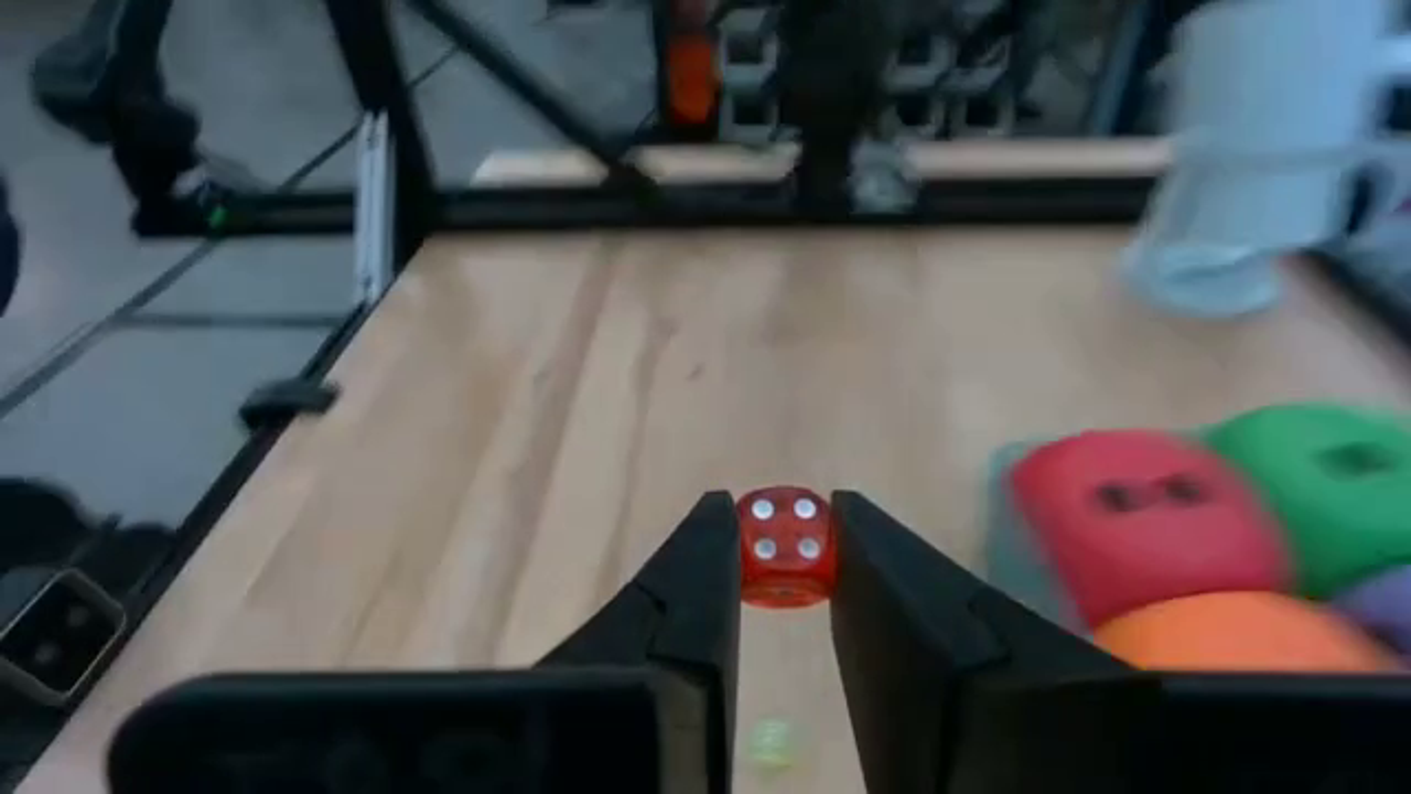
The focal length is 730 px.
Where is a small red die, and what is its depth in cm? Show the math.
Position in the image: (785, 548)
Opposite edges: (783, 486), (789, 607)
Span in the image = √((789 − 783)² + (607 − 486)²) = 121 px
True span ≈ 1.7 cm
Depth = focal length × true span ÷ span in the image = 730 × 1.7 ÷ 121 = 10.3 cm
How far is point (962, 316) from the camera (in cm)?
50.4
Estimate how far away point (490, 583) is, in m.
0.35
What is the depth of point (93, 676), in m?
0.32
